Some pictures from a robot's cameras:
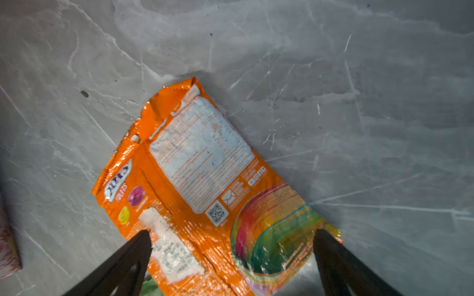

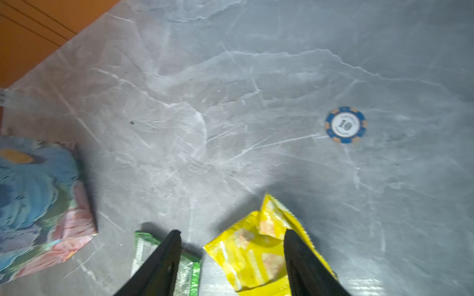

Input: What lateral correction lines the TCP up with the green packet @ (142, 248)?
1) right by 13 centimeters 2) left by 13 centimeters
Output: 2)
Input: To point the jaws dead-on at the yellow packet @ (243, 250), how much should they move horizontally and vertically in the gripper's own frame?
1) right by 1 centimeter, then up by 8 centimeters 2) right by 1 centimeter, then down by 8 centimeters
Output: 2)
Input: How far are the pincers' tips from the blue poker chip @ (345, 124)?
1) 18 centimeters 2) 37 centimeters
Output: 1)
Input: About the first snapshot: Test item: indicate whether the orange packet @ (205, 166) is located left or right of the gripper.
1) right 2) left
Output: 2)
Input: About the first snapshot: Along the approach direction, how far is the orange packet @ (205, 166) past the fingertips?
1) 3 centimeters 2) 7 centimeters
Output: 1)
